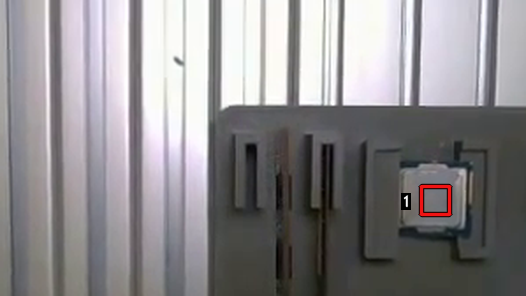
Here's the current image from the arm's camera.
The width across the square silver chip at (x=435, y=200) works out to 3.2 cm.
